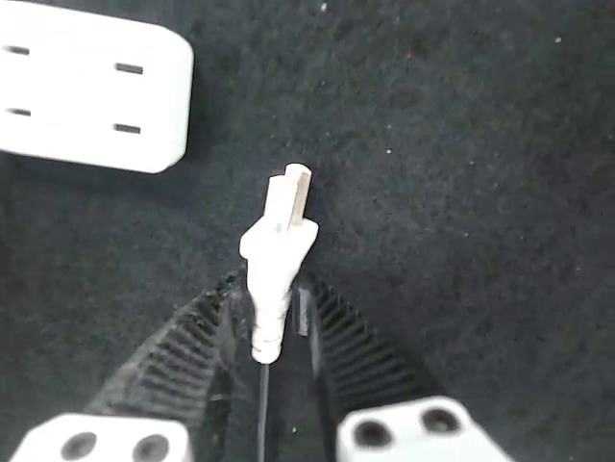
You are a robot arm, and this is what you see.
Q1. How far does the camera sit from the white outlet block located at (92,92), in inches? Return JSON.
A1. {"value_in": 3.4}

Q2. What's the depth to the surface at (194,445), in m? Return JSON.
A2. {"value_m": 0.075}

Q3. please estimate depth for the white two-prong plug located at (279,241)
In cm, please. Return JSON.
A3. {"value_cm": 11.0}

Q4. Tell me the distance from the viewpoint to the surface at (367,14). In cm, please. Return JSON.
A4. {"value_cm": 10.5}

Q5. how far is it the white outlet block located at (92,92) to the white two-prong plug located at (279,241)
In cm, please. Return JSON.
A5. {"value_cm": 5.2}

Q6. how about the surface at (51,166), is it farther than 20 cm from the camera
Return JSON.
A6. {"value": false}

